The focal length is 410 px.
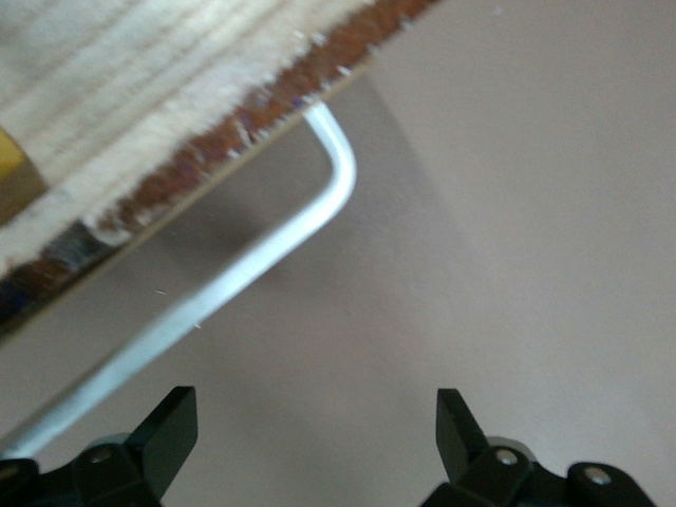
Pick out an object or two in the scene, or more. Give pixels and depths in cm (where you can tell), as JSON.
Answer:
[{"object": "yellow block", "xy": [11, 160], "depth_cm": 19.1}, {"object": "handle", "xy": [264, 264]}]

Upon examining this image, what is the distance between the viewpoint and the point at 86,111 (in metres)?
0.220

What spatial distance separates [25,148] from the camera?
214mm

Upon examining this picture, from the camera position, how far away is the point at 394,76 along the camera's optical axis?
0.271 metres

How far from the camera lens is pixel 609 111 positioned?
0.315 m

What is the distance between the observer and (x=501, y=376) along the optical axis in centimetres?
34.5

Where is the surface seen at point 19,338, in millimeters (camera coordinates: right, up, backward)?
(-199, -50, -251)

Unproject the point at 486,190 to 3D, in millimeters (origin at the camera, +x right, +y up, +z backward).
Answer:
(108, 50, -305)

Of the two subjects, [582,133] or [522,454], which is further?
[582,133]

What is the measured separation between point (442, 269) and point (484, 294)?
44 millimetres

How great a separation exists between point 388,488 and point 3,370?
0.292 metres

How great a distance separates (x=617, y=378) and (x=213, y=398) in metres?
0.359

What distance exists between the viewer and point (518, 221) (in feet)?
1.039

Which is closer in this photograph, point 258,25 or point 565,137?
point 258,25

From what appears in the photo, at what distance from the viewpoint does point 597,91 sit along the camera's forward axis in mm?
309

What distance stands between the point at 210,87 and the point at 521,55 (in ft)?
0.877

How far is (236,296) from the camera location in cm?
27.7

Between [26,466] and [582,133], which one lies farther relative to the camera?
[582,133]
